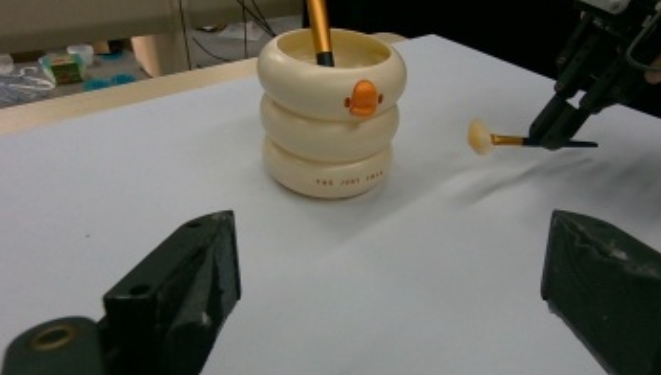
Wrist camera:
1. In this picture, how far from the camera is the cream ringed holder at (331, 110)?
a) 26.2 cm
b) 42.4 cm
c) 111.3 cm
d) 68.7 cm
a
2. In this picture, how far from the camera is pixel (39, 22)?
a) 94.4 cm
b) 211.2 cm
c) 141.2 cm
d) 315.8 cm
c
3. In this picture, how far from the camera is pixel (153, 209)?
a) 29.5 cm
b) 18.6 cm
a
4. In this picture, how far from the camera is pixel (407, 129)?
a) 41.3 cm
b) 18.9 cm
a
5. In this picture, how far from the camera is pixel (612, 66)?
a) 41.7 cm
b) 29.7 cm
b
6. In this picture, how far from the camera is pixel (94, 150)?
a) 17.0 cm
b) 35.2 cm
b
